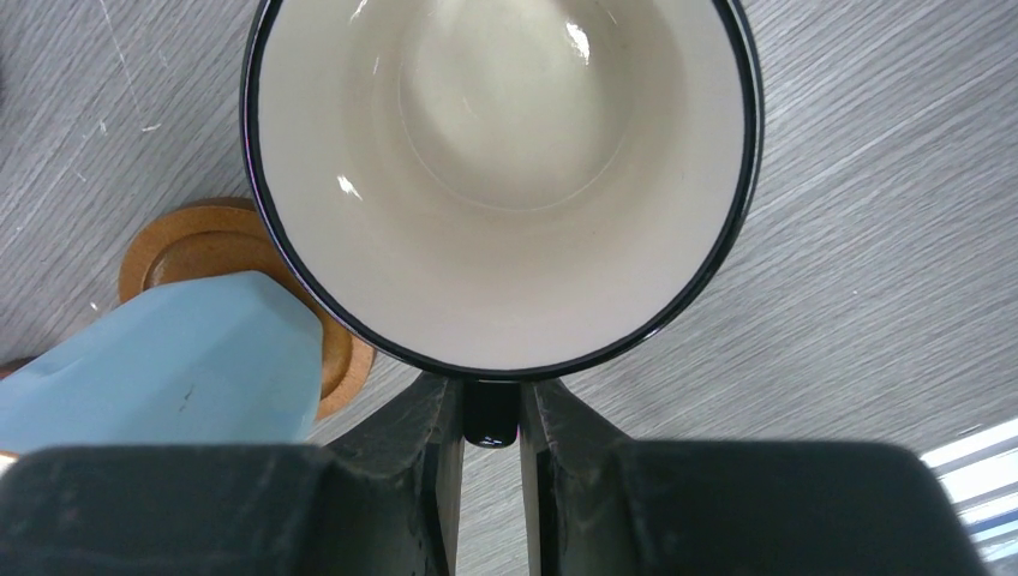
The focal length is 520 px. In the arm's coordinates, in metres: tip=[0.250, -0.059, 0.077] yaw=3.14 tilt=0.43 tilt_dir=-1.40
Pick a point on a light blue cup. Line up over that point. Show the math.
Light blue cup: at (192, 369)
Spot straight below the gripper: (508, 265)
Error right in the picture: about -0.084 m
Error up in the picture: about -0.001 m
Picture right, in the arm's axes = (cos(yaw), sin(yaw)) = (cos(3.14), sin(3.14)) = (-1.000, 0.002)
Picture up, in the arm's axes = (-sin(yaw), cos(yaw)) = (-0.002, -1.000)
Move = error right * picture right + error up * picture up = -0.084 * (-1.000, 0.002) + (-0.001) * (-0.002, -1.000) = (0.084, 0.001) m
Goal = tip + move = (0.250, -0.059) + (0.084, 0.001) = (0.334, -0.058) m
Length of the move = sqrt(0.084^2 + 0.001^2) = 0.084 m
Lined up already (within 0.02 m)? 0.084 >= 0.02, so no
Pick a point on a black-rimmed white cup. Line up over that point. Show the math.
Black-rimmed white cup: at (503, 144)
Spot straight below the gripper: (508, 265)
Error right in the picture: about 0.001 m
Error up in the picture: about 0.053 m
Picture right, in the arm's axes = (cos(yaw), sin(yaw)) = (cos(3.14), sin(3.14)) = (-1.000, 0.002)
Picture up, in the arm's axes = (-sin(yaw), cos(yaw)) = (-0.002, -1.000)
Move = error right * picture right + error up * picture up = 0.001 * (-1.000, 0.002) + 0.053 * (-0.002, -1.000) = (-0.001, -0.053) m
Goal = tip + move = (0.250, -0.059) + (-0.001, -0.053) = (0.249, -0.112) m
Length of the move = sqrt((-0.001)^2 + (-0.053)^2) = 0.053 m
Lined up already (within 0.02 m)? 0.053 >= 0.02, so no
